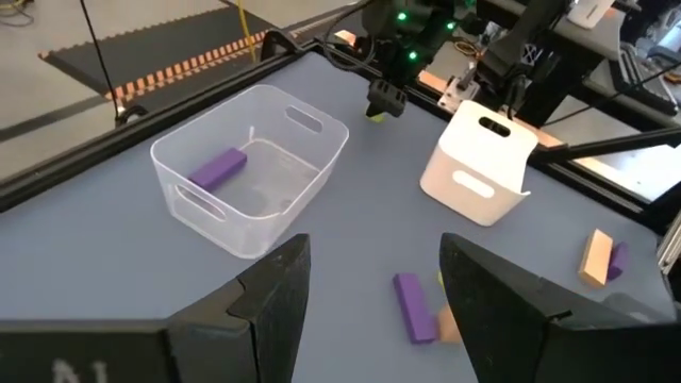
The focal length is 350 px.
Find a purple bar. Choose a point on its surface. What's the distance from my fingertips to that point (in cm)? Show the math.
Where the fingertips would meet: pixel (375, 255), depth ≈ 11.0 cm
Purple bar: pixel (419, 320), depth ≈ 35.0 cm
Forward = object depth − fingertip depth = 35.0 − 11.0 = 24.0 cm
Right of the fingertips ≈ 6.8 cm
Down from the fingertips ≈ 10.9 cm
Total distance = √(forward² + right² + down²) = √(24.0² + 6.8² + 10.9²) = 27.2 cm
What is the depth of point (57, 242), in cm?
31.5
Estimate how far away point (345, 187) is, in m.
0.470
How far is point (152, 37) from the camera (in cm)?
207.1
